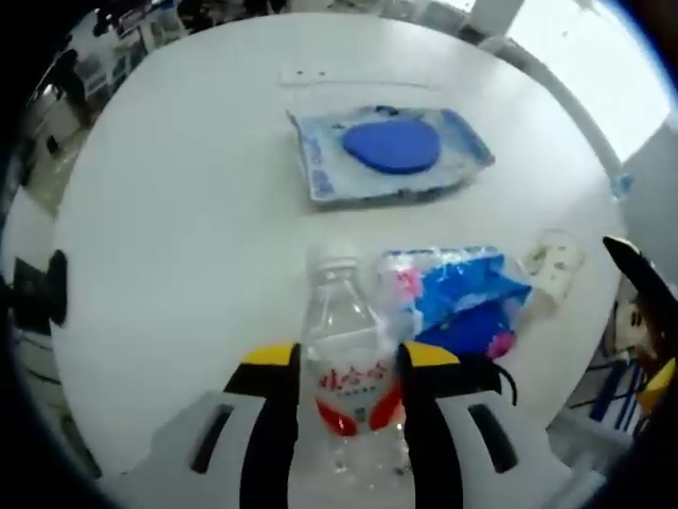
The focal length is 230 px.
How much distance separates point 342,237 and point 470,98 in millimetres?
399

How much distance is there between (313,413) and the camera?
0.421ft

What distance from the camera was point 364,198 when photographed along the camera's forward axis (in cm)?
19.2

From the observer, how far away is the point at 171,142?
0.182 meters

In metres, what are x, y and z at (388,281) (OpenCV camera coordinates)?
(0.031, 0.025, 0.169)

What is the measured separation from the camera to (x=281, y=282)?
0.157 metres

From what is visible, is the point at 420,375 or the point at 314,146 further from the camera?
the point at 314,146

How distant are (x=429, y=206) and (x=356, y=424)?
7.33 inches

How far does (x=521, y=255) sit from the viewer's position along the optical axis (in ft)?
0.675

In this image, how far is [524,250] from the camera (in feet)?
0.686

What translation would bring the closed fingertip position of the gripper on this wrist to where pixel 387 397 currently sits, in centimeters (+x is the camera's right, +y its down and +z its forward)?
(2.2, 2.3, -3.1)

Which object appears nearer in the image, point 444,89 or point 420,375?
point 420,375

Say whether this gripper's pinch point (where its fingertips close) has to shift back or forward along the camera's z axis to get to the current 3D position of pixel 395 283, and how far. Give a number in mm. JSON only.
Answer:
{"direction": "forward", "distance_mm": 43}

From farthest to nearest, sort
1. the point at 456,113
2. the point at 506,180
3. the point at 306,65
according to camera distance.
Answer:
the point at 306,65 > the point at 506,180 > the point at 456,113

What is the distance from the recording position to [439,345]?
0.497 feet

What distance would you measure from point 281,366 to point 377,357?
0.046 m

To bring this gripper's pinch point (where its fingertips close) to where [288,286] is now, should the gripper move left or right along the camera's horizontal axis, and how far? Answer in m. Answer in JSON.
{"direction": "left", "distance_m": 0.040}

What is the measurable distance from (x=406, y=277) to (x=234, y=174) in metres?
0.175

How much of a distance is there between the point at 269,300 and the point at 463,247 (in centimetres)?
17.4

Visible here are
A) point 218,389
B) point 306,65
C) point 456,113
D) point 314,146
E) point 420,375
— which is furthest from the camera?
point 306,65

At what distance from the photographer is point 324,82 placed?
0.250 m

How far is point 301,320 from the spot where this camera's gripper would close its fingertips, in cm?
4.0

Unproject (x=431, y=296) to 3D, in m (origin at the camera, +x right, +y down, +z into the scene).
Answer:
(0.062, 0.035, 0.157)

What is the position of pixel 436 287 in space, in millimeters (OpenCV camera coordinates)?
(68, 30, 162)

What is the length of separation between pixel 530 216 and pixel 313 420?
0.337 metres

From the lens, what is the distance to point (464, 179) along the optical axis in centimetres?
22.4

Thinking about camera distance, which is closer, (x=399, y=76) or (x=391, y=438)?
(x=391, y=438)
